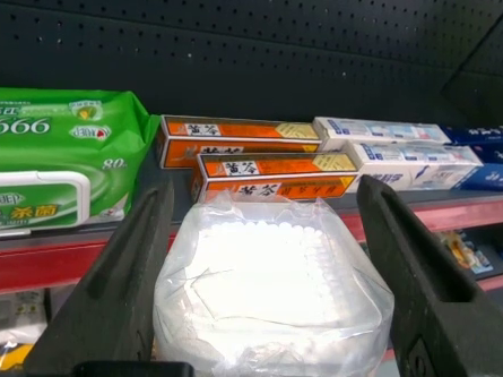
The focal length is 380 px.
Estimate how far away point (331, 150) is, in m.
0.45
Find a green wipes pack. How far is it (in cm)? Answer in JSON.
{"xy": [6, 161], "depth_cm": 23.5}
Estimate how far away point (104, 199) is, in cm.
29.2
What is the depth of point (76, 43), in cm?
48.3
